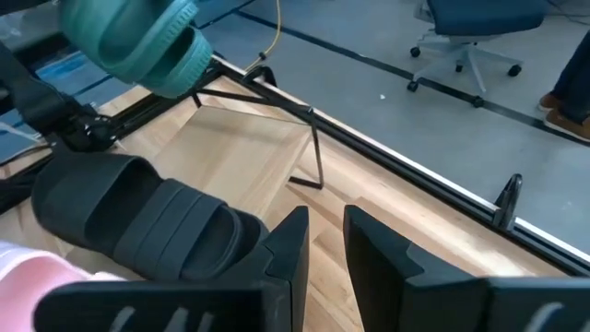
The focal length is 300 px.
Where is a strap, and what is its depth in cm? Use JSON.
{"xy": [171, 187], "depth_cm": 30.3}
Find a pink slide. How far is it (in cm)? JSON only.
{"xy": [35, 271], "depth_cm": 24.8}
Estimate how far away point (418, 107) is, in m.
1.879
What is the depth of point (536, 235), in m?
0.404
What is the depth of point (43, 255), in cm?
24.4
